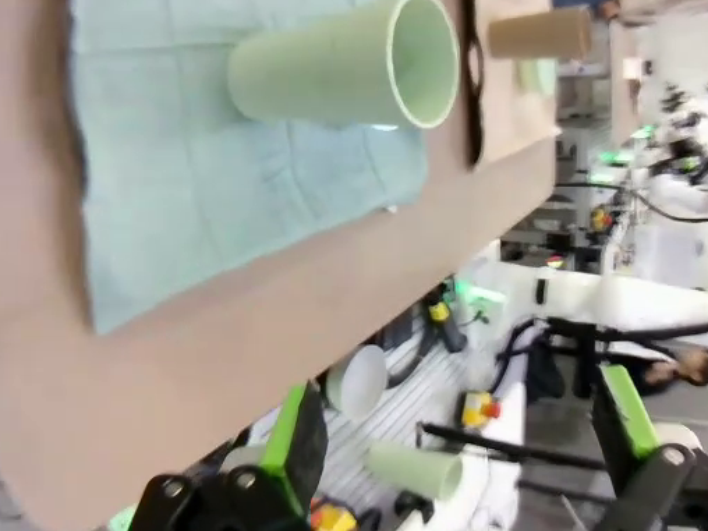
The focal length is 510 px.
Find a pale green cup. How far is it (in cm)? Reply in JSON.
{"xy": [347, 60], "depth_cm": 28.7}
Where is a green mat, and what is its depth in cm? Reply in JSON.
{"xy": [187, 152], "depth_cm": 33.5}
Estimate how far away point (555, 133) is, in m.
1.081
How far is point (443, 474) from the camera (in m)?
0.768
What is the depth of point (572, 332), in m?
2.967
